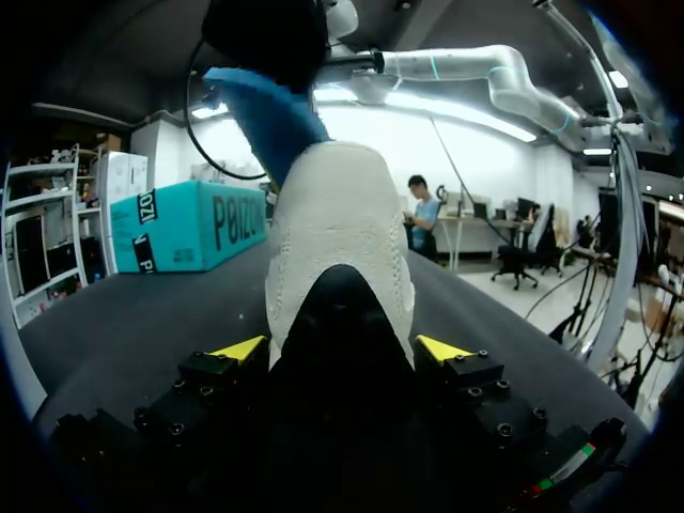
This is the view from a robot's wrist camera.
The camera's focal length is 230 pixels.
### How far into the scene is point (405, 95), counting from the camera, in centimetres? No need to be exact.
About 241 cm.

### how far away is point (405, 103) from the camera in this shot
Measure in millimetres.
About 2643 mm.

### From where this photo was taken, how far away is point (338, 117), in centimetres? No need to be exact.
It's roughly 292 cm from the lens.

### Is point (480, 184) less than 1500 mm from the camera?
No

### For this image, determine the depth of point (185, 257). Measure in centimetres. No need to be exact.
Depth: 33 cm.

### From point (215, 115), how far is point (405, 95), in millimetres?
It comes to 3054 mm.

